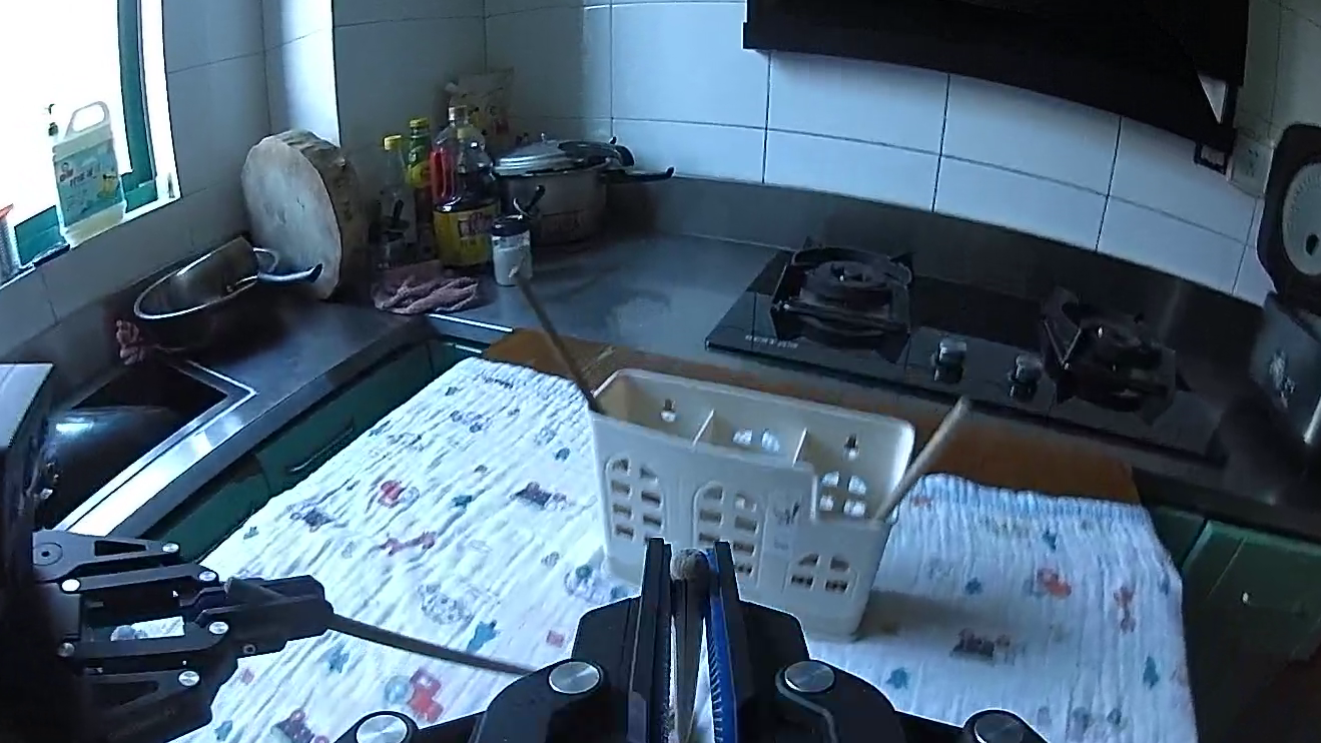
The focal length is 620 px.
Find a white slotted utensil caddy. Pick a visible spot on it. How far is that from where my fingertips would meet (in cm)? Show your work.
Where the fingertips would meet: pixel (683, 576), depth ~ 12.9 cm
White slotted utensil caddy: pixel (789, 481), depth ~ 33.4 cm
Ahead = object depth - fingertip depth = 33.4 - 12.9 = 20.5 cm
Right of the fingertips ~ 6.0 cm
Down from the fingertips ~ 0.5 cm
Straight-line distance = sqrt(ahead**2 + right**2 + down**2) = sqrt(20.5**2 + 6.0**2 + 0.5**2) = 21.4 cm
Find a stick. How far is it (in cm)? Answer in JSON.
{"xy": [522, 281], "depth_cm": 94.6}
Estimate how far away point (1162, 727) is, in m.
0.290
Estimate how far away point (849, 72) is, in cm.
96.1
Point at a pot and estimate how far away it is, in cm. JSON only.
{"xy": [210, 299], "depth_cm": 75.2}
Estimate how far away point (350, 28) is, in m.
0.843
